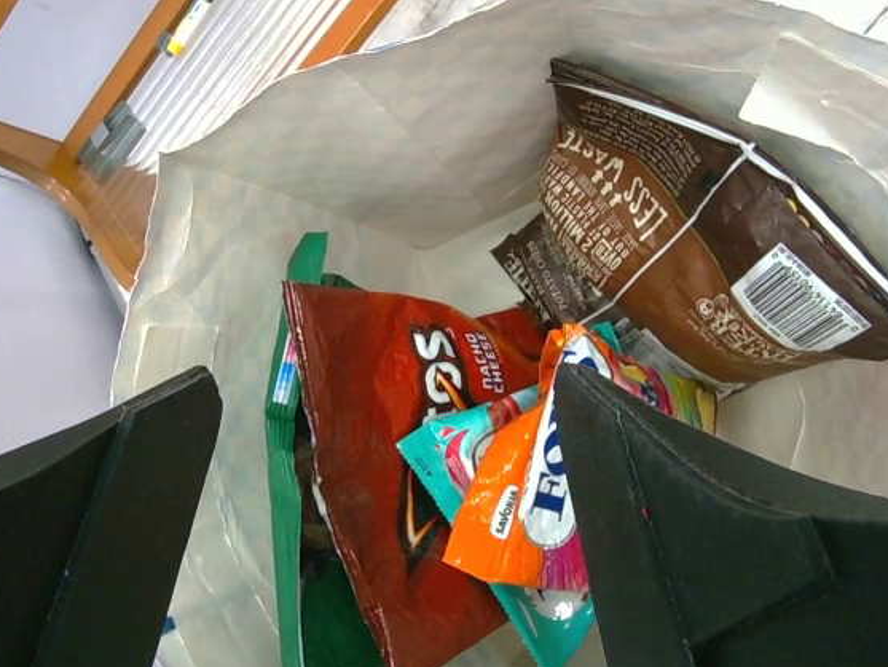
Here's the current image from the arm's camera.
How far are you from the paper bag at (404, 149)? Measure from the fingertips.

About 16.0 cm from the paper bag.

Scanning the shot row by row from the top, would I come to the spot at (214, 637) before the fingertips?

No.

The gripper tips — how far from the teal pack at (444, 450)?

Approximately 16.8 cm.

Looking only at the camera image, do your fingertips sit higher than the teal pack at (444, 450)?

Yes.

